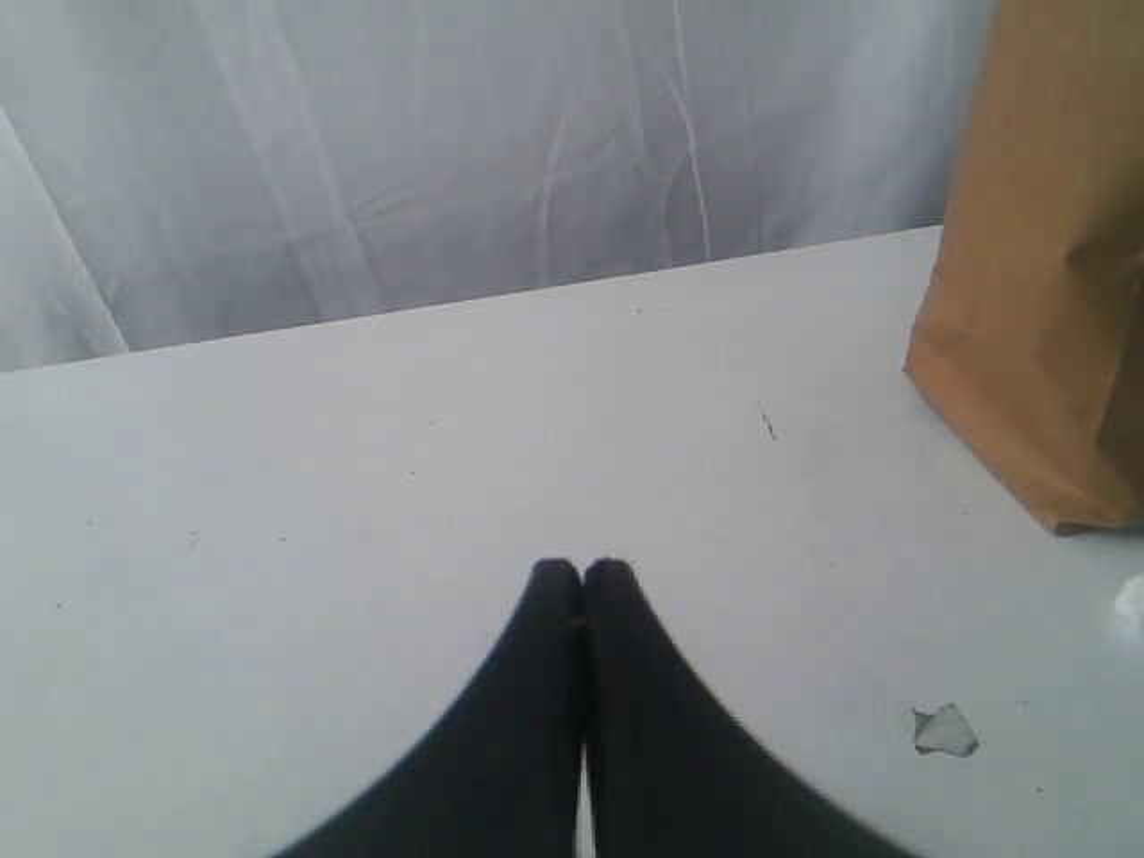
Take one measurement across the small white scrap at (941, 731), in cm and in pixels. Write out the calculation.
Actual span ≈ 1.7 cm
Edges: (916, 731), (971, 731)
Span in the image = 971 − 916 = 55 px
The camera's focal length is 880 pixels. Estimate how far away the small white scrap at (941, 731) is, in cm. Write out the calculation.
Distance = focal length × actual span / span in the image = 880 × 1.7 / 55 = 27.2 cm
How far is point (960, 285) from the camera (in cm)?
38.5
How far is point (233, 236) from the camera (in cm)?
76.4
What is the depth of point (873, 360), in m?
0.518
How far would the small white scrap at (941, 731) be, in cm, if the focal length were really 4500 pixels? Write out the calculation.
Distance = focal length × actual span / span in the image = 4500 × 1.7 / 55 = 139.1 cm
